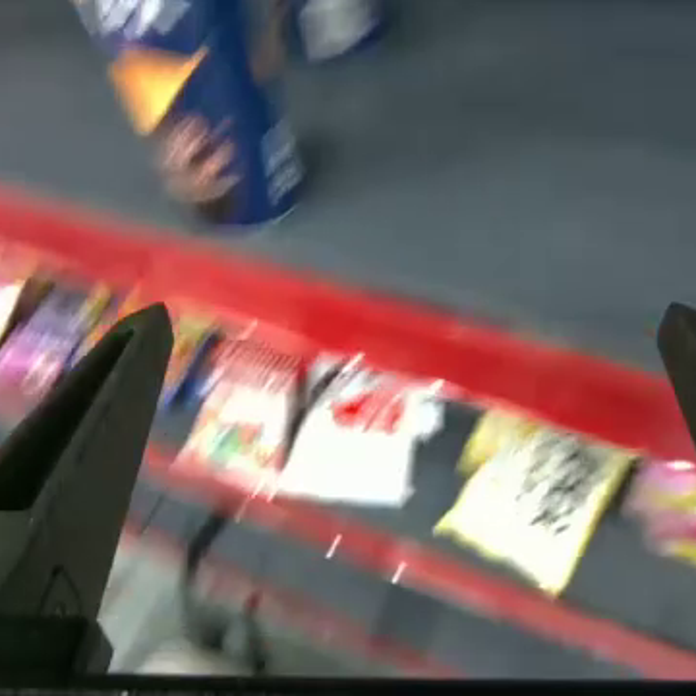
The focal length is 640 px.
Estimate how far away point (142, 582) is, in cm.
113.2
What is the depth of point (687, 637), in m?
0.577
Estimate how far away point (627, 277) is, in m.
0.287
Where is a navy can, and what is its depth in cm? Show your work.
Position in the image: (337, 37)
Opposite edges: (289, 31), (381, 31)
Span in the image = 381 - 289 = 92 px
Real span ≈ 6.1 cm
Depth = focal length × real span / span in the image = 640 × 6.1 / 92 = 42.4 cm
